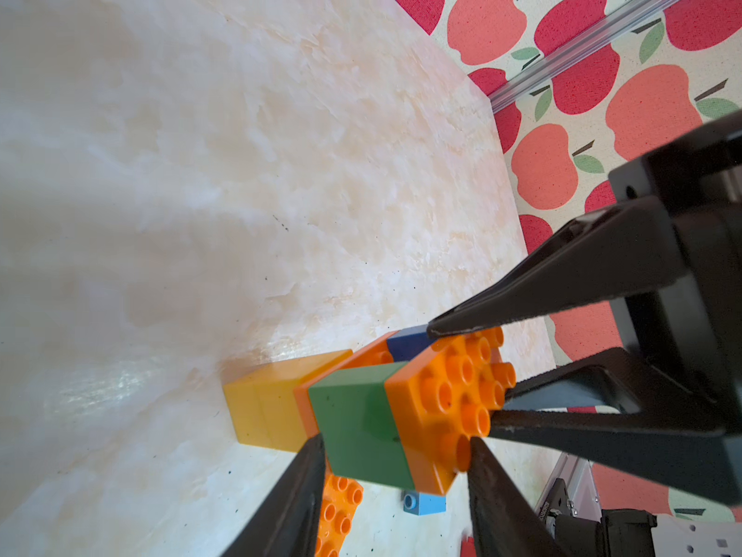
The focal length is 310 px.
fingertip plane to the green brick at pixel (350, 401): 1.1 cm.
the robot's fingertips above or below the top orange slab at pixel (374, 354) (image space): Below.
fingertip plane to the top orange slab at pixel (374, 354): 4.6 cm.
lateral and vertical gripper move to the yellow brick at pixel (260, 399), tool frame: Left: 6.5 cm, then down: 3.1 cm.
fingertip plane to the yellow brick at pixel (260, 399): 4.7 cm.
